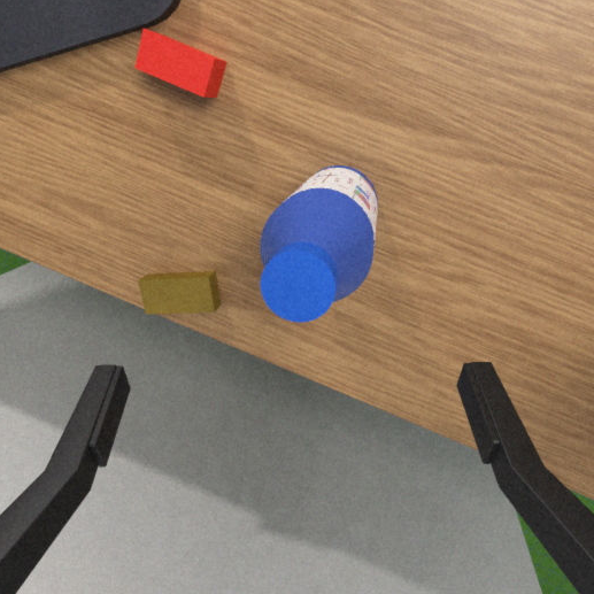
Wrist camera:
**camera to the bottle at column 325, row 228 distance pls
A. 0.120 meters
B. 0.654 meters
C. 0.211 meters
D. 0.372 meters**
C

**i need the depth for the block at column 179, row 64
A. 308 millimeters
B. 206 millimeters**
A

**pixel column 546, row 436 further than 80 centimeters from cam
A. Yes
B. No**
B

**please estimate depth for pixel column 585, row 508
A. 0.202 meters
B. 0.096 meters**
B

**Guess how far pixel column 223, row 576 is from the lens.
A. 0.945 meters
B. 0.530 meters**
B

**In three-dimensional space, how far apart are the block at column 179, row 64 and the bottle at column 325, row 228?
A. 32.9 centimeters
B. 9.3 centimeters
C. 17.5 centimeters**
C

